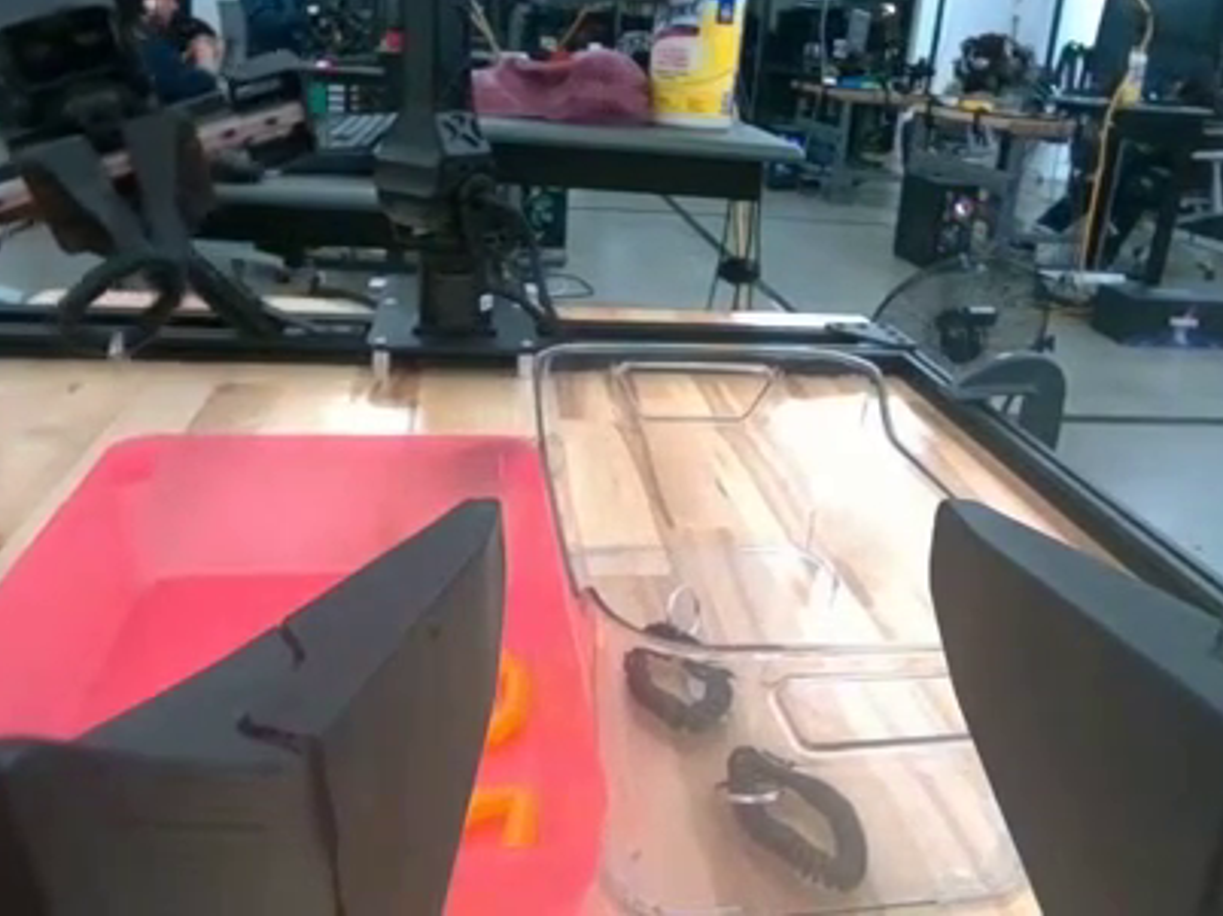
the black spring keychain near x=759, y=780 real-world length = 6.0cm
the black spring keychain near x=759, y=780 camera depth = 35.8cm
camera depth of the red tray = 44.3cm
